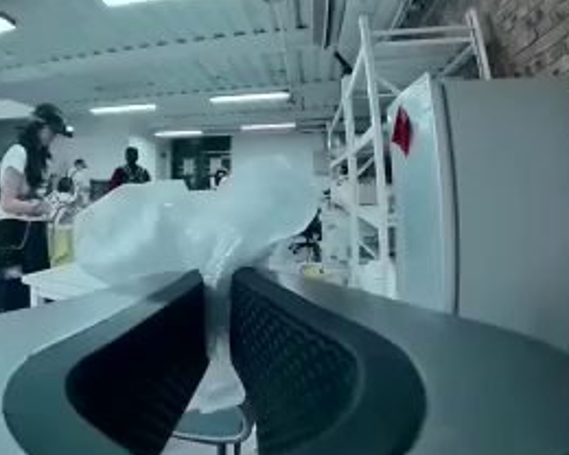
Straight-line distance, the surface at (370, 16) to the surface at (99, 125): 3.88 m.
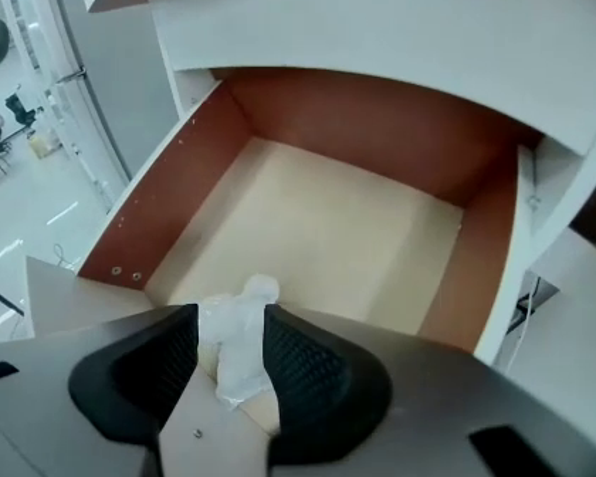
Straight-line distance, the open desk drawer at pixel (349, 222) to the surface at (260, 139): 0.16 m.
